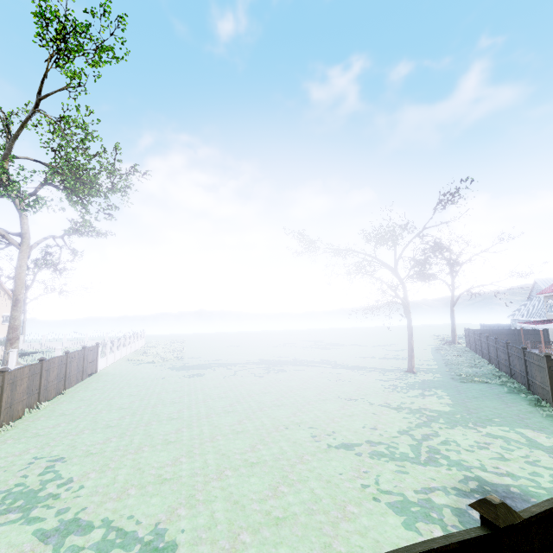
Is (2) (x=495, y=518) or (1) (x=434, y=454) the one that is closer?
(2) (x=495, y=518)

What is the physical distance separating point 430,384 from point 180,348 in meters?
35.6

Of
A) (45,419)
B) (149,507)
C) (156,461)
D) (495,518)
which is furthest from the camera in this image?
(45,419)

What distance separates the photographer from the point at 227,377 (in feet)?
69.4

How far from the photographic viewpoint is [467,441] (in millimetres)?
9812

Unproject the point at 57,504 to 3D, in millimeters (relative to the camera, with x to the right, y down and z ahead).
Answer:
(-5477, 5693, 6914)

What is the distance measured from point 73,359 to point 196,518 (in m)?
17.7

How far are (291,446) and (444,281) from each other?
4027 cm

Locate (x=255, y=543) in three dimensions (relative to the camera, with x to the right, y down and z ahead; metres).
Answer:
(-0.43, 5.39, 5.57)

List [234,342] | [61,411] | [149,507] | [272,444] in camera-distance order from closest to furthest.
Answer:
[149,507]
[272,444]
[61,411]
[234,342]

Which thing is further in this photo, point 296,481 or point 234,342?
point 234,342

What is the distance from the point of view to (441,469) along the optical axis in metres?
8.06

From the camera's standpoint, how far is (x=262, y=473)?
8.09m

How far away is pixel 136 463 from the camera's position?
877cm

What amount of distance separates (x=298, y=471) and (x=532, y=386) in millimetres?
14801

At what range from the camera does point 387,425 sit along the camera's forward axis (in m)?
11.3

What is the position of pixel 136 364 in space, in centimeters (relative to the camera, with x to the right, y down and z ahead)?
(-1453, 913, 2878)

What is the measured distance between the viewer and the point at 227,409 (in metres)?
13.7

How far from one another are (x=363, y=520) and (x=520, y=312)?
55379mm

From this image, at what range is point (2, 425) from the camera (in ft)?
38.5

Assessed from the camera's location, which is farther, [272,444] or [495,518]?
[272,444]

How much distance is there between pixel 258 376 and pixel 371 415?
34.3ft

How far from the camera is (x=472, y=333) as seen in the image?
104 feet
